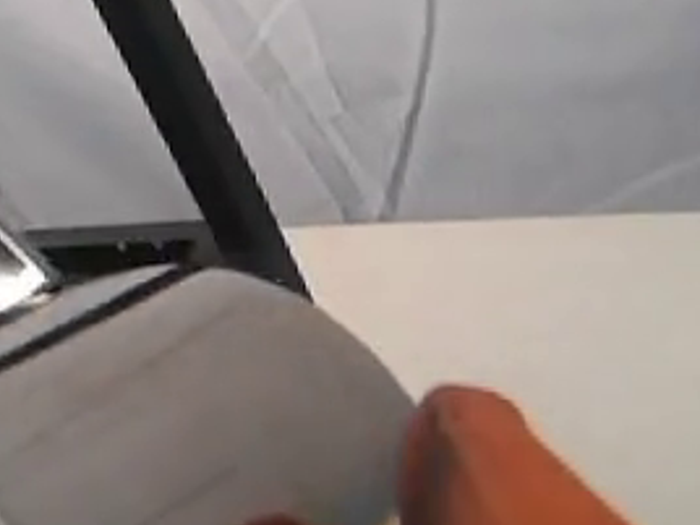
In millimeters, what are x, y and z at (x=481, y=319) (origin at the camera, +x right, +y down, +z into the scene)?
(49, 21, 496)

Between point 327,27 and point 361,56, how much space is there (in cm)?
2.2

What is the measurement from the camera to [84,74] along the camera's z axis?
0.694 meters

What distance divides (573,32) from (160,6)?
1.191 ft

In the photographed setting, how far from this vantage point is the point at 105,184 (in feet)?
2.481

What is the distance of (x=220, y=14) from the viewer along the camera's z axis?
2.074ft

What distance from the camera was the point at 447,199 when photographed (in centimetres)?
67.0

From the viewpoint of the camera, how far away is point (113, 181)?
2.464ft

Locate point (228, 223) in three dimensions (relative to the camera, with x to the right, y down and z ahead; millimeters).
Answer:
(-25, -8, 267)

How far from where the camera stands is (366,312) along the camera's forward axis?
52.2cm

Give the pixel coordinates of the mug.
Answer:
(165, 340)

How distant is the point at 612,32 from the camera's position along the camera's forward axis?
563 mm

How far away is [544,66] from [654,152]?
0.210 ft

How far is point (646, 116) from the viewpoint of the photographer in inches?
23.21

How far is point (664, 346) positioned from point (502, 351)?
56 millimetres
